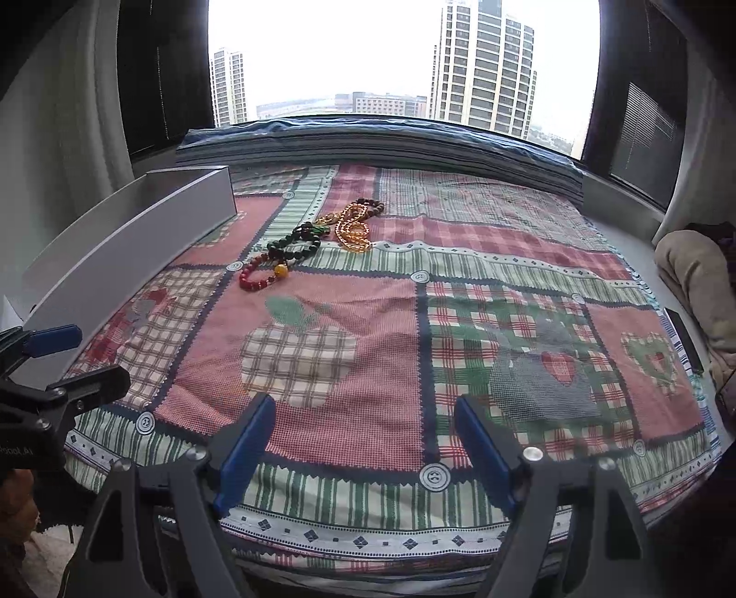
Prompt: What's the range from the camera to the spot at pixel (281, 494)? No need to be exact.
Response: The spot at pixel (281, 494) appears at a camera distance of 16 centimetres.

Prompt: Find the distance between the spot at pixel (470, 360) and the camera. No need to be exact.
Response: The estimated depth of the spot at pixel (470, 360) from the camera is 25 centimetres.

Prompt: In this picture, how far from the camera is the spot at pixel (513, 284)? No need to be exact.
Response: The z-distance from the camera to the spot at pixel (513, 284) is 34 centimetres.

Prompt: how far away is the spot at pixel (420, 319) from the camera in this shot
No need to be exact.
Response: The range from the camera to the spot at pixel (420, 319) is 29 centimetres.

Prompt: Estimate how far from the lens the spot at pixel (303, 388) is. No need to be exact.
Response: The spot at pixel (303, 388) sits 23 centimetres from the camera.

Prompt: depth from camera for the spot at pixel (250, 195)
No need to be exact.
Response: The distance between the lens and the spot at pixel (250, 195) is 53 centimetres.

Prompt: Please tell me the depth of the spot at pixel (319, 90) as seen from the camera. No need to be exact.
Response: Looking through the camera, the spot at pixel (319, 90) is about 64 centimetres away.

